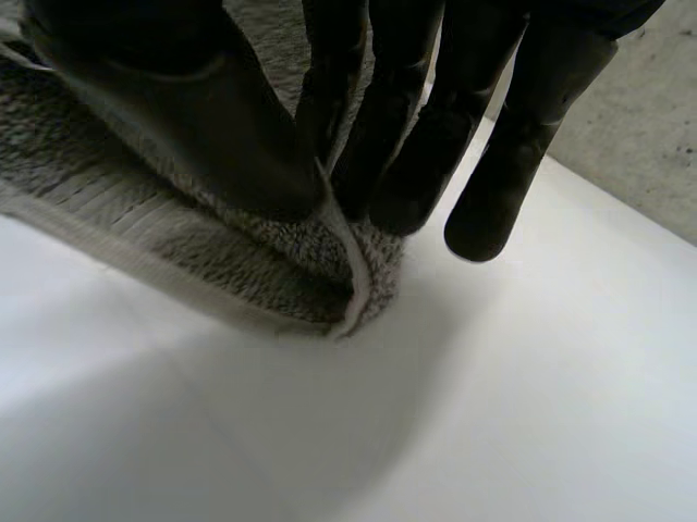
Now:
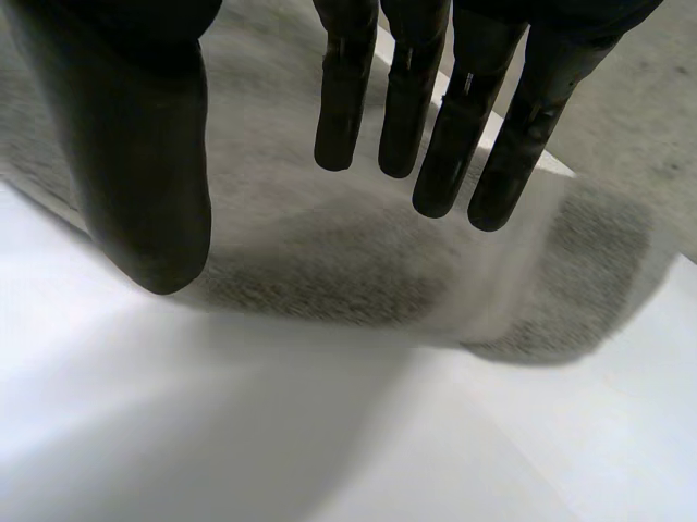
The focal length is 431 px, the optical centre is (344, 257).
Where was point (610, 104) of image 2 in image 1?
[602, 84]
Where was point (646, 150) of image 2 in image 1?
[652, 134]
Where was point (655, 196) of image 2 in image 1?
[669, 188]
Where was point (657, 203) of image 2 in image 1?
[672, 197]
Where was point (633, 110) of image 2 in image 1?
[631, 87]
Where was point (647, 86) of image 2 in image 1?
[646, 57]
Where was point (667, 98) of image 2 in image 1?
[672, 69]
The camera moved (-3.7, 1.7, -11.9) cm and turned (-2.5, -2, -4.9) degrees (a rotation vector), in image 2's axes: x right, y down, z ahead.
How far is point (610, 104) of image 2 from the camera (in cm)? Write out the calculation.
Same point in image 1: (602, 84)
Lens distortion: small
Corrected for the turn = (602, 84) rotated by (2.5, 2, 4.9) degrees = (643, 82)
Shift in x = 643 − 610 = 33 px
Pixels from centre = 643 − 344 = 299 px
Depth = (focal length × move right − pixels from centre × move ahead) ÷ shift = (431 × (-3.7) − 299 × (-11.9)) ÷ 33 = (-1594.7 − (-3558.1)) ÷ 33 = 1963.4 ÷ 33 = 59.5 cm
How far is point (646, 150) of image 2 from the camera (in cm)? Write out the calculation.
Same point in image 1: (652, 134)
Lens distortion: small
Corrected for the turn = (652, 134) rotated by (2.5, 2, 4.9) degrees = (690, 138)
Shift in x = 690 − 646 = 44 px
Pixels from centre = 690 − 344 = 346 px
Depth = (focal length × move right − pixels from centre × move ahead) ÷ shift = (431 × (-3.7) − 346 × (-11.9)) ÷ 44 = (-1594.7 − (-4117.4)) ÷ 44 = 2522.7 ÷ 44 = 57.3 cm
